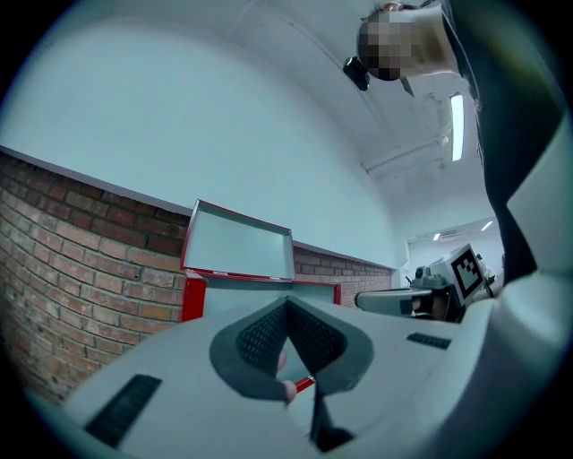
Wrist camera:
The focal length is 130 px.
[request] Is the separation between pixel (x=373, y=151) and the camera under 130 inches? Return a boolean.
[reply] True
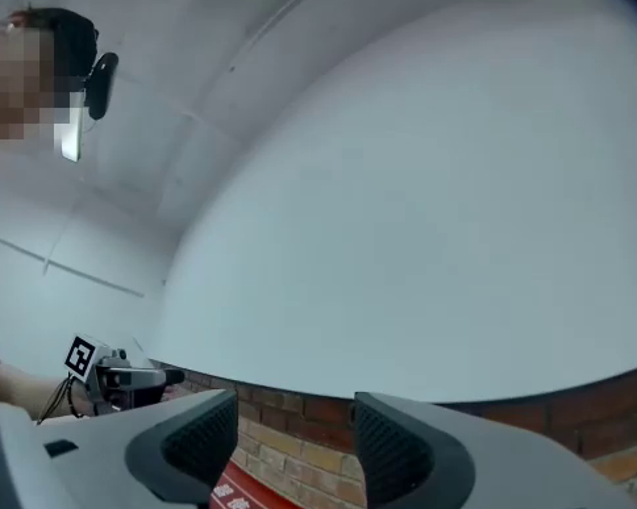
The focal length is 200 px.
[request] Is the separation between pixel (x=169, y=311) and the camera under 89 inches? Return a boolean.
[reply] True
